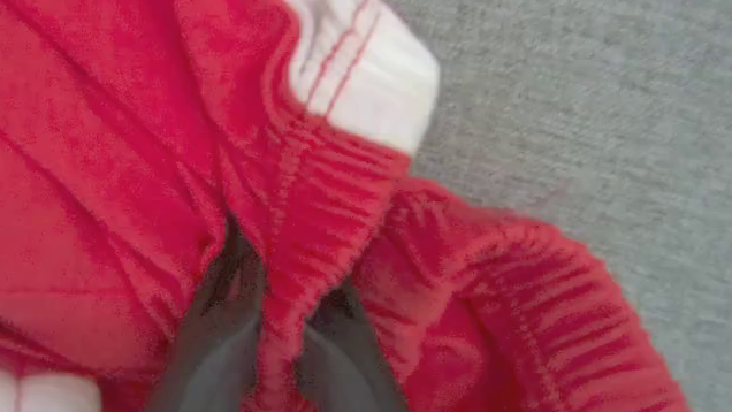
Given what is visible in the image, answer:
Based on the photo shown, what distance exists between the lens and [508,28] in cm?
10.2

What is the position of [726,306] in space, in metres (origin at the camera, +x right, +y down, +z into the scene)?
(0.062, 0.017, 0.112)

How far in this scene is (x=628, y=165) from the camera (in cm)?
10.7

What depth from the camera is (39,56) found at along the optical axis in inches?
3.43

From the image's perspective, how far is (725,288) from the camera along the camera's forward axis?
0.366ft

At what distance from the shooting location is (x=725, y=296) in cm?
11.2

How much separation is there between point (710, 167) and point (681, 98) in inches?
0.51

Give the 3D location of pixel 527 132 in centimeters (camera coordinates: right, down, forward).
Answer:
(2.7, -1.3, 10.5)

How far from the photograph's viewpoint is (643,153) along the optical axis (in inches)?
4.21

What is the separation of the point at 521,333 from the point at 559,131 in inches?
1.37

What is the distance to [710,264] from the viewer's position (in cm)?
11.1

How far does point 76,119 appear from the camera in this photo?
9.0 cm

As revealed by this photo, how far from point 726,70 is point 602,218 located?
32 mm

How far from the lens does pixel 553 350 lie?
3.94 inches

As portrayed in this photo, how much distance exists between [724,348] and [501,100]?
0.059 m

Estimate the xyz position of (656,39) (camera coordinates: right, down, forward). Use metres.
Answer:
(0.048, -0.028, 0.104)
